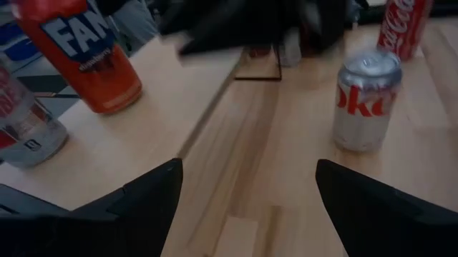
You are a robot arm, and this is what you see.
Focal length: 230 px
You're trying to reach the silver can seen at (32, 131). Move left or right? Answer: left
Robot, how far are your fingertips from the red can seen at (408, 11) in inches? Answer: Close to 17.3 in.
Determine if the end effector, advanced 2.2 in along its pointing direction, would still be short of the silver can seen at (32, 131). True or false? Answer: True
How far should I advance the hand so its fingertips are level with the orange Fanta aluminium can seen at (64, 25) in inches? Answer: 4.6 in along the approach axis.
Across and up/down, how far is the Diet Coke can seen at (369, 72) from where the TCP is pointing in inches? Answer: Shift it 5.4 in to the right and 1.2 in up.
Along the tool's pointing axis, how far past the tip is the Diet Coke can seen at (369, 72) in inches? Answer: 6.0 in forward.
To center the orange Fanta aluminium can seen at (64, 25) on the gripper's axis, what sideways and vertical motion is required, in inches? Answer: The alignment correction needed for the orange Fanta aluminium can seen at (64, 25) in the gripper's frame is 6.0 in to the left and 2.9 in up.
